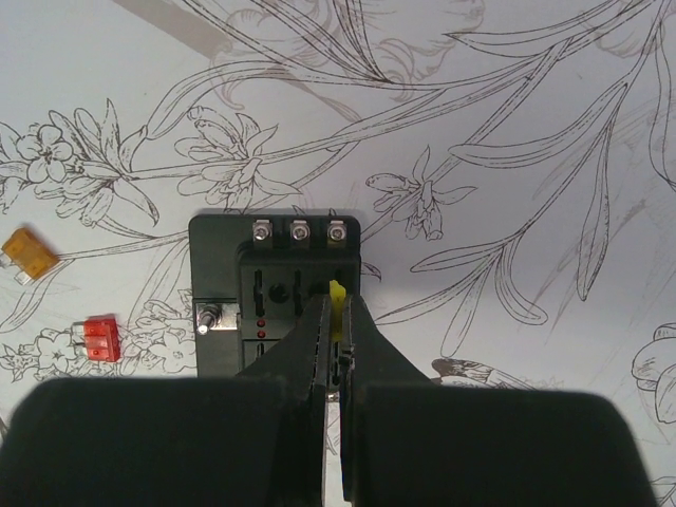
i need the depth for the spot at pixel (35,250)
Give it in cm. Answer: 16.8
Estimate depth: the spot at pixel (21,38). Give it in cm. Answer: 15.4
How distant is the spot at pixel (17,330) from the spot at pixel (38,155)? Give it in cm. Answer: 7.6
